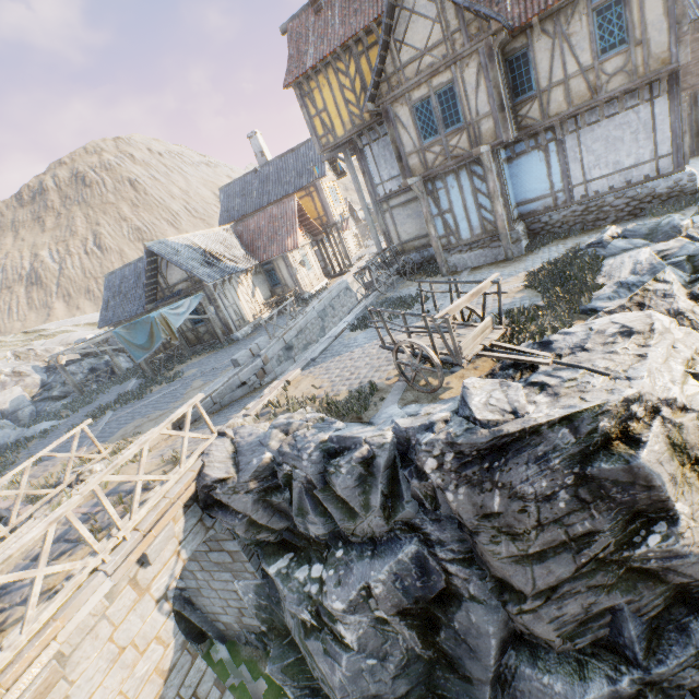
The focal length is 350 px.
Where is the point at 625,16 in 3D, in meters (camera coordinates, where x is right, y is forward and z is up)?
(8.00, 10.13, 9.64)

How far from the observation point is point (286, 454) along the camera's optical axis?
6.83m

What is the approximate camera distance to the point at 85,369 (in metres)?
24.1

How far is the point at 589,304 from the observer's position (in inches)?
293

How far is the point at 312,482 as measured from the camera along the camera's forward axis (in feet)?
21.4

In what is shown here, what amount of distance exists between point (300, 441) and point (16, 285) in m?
93.1

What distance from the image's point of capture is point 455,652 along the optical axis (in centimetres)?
613

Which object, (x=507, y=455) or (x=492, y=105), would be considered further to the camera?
(x=492, y=105)

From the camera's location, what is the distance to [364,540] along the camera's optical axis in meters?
6.43

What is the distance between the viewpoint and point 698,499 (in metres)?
4.92

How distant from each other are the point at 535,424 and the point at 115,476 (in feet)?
22.1

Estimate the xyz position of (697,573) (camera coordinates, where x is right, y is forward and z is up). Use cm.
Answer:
(510, 512, -329)

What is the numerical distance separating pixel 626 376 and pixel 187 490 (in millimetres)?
7831

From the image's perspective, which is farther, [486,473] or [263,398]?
[263,398]

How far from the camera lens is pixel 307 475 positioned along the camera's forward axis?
6.55 m

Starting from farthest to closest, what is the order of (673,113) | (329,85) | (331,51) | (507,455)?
(329,85), (331,51), (673,113), (507,455)

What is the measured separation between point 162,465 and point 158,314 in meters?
10.1

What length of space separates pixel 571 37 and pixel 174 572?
1783cm

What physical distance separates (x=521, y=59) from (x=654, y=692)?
16.3 metres

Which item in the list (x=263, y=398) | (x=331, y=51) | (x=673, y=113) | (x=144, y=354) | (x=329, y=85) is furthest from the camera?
(x=144, y=354)

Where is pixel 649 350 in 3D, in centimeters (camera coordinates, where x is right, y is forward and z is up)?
(434, 506, -1)

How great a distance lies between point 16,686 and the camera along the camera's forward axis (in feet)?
14.3

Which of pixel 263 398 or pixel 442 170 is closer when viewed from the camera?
pixel 263 398
